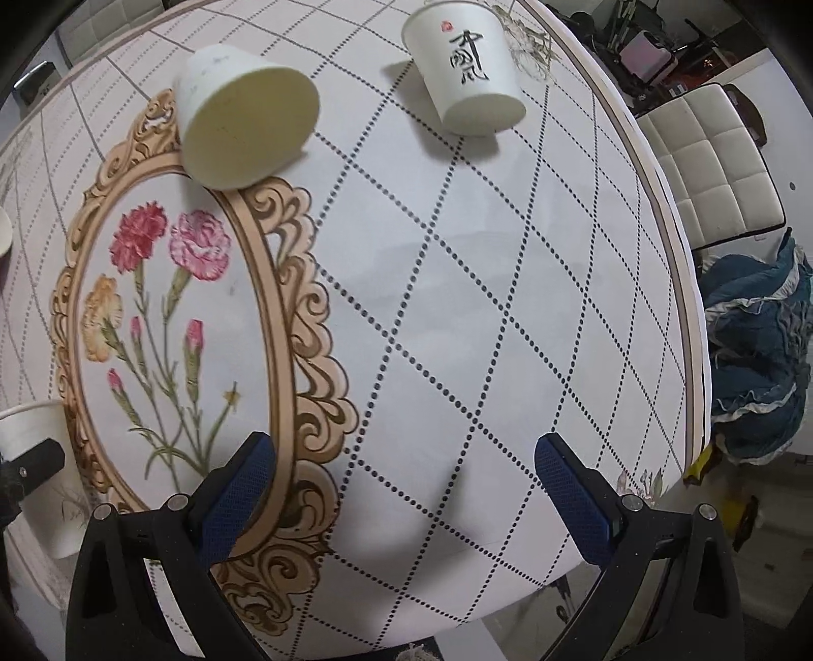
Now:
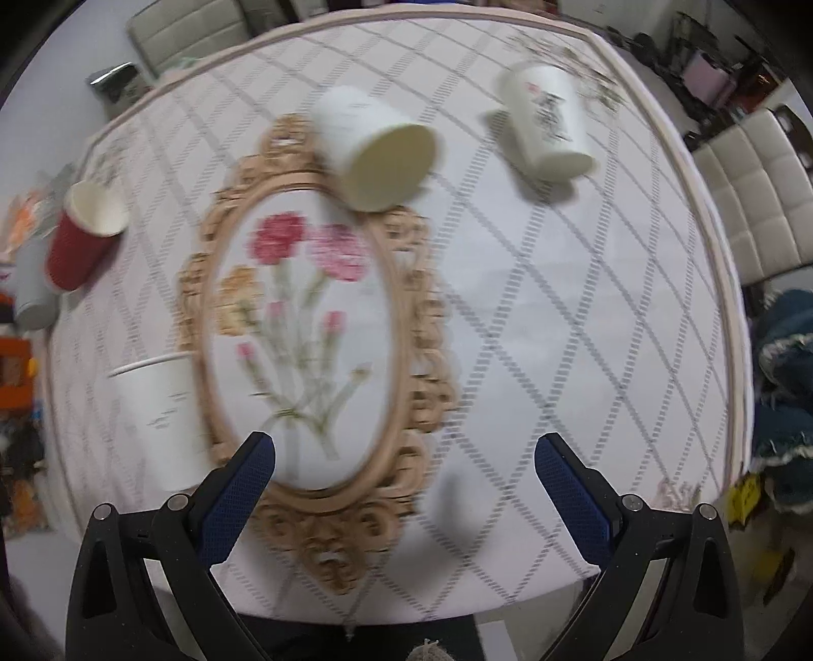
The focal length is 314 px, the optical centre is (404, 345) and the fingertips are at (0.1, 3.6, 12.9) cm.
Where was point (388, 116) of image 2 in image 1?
[246, 64]
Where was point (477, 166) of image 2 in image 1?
[377, 124]
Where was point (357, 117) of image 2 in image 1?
[211, 72]
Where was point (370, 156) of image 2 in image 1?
[216, 116]
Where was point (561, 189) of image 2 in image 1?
[482, 144]
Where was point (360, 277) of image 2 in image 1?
[221, 274]
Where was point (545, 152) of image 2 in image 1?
[460, 97]
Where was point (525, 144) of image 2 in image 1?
[435, 92]
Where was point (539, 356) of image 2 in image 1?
[460, 351]
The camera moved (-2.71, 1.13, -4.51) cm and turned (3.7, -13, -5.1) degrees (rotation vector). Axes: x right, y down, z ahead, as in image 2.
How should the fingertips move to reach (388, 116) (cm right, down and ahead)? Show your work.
Match in image 1: (246, 64)
Lens distortion: too large to triangulate
Estimated depth ≈ 14.5 cm
Right of the camera ≈ -0.9 cm
Down from the camera ≈ -13.2 cm
From the fingertips = (right, down, depth) - fingertips = (-0.9, -13.2, 14.5) - (0.1, 3.6, 12.9) = (-1.0, -16.8, 1.6) cm
Between the fingers? no
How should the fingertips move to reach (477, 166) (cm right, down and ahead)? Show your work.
Match in image 1: (377, 124)
Lens distortion: too large to triangulate
Estimated depth ≈ 21.1 cm
Right of the camera ≈ 5.7 cm
Down from the camera ≈ -14.0 cm
From the fingertips = (right, down, depth) - fingertips = (5.7, -14.0, 21.1) - (0.1, 3.6, 12.9) = (5.6, -17.6, 8.2) cm
Between the fingers? no
